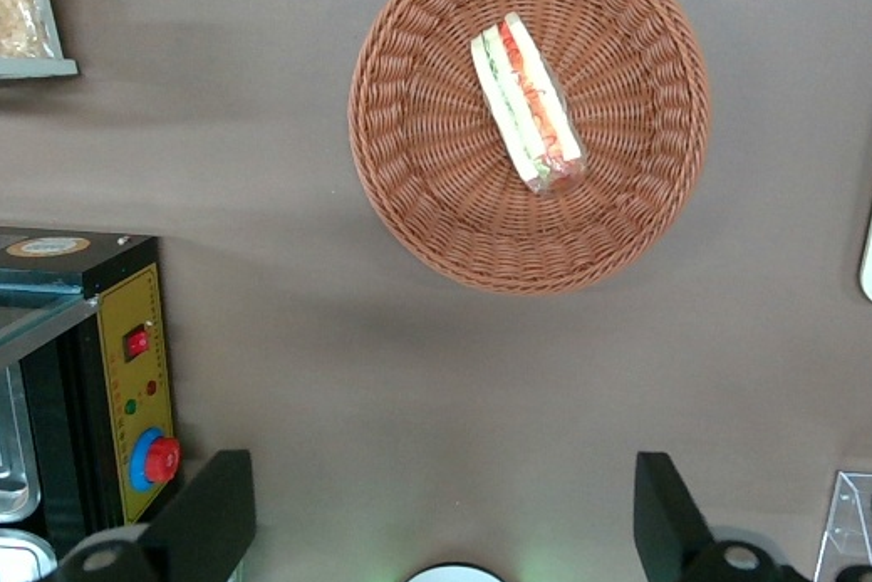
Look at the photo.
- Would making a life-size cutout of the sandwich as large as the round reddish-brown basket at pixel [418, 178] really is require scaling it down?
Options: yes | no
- no
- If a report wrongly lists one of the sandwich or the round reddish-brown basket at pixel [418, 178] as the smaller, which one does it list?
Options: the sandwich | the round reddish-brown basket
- the round reddish-brown basket
